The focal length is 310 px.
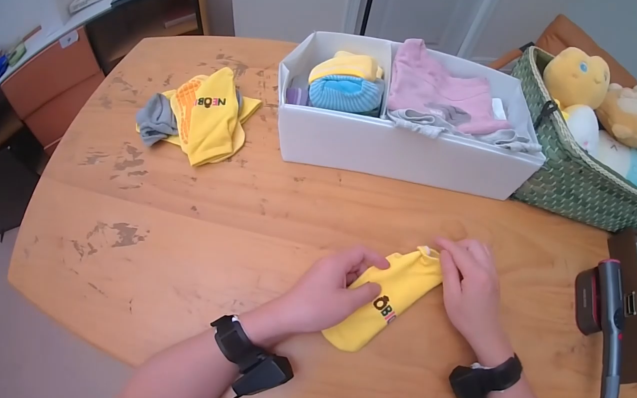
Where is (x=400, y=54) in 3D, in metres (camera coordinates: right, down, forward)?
(0.122, -0.237, 0.448)

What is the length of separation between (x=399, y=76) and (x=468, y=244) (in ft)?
0.82

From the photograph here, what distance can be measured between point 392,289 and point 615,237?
53.6 centimetres

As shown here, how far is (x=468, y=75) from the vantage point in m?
0.46

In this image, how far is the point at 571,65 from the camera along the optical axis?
0.38m

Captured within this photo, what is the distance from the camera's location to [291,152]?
18.21 inches

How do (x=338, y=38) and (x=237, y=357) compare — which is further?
(x=338, y=38)

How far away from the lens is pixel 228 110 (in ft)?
1.57

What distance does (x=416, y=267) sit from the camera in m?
0.37

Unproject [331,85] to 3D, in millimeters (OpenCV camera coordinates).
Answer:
(12, -141, 366)

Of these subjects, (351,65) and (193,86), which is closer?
(351,65)

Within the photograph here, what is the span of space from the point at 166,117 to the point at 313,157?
28.0cm

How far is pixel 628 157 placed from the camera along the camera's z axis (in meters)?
0.37

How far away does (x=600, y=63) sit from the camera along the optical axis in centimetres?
36.3

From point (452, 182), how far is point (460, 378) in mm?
292

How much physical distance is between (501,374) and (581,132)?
428 millimetres

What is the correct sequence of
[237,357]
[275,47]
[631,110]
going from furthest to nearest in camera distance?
[275,47] → [631,110] → [237,357]

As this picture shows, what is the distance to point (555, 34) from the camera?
105.1 centimetres

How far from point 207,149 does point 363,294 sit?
0.32 metres

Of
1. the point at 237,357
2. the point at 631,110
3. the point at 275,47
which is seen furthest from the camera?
the point at 275,47

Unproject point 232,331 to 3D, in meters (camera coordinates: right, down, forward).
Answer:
(-0.094, 0.132, 0.291)

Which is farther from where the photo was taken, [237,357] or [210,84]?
[210,84]

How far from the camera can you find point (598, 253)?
0.42m
